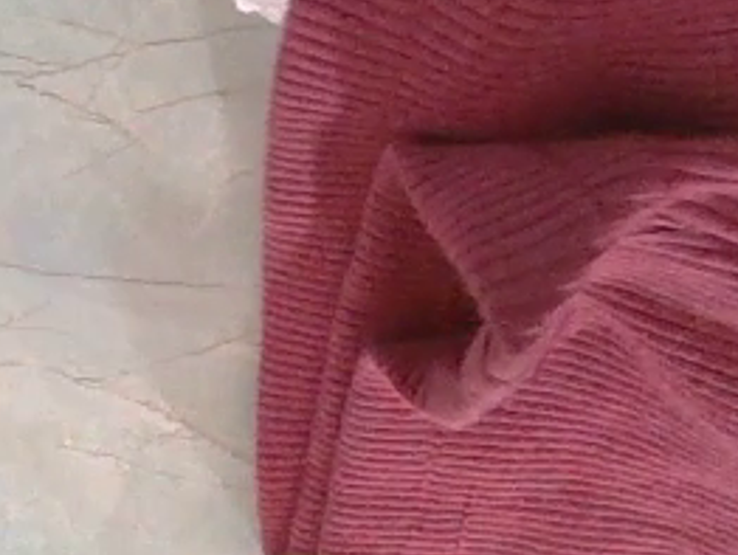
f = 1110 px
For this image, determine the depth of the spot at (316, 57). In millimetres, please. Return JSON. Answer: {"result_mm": 95}
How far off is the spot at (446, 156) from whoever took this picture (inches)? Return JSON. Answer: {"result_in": 3.8}
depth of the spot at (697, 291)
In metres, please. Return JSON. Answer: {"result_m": 0.106}
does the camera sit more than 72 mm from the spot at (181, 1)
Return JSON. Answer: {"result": true}
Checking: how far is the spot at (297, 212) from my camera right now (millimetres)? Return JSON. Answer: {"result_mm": 107}
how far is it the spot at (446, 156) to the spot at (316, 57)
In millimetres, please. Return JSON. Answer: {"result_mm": 14}
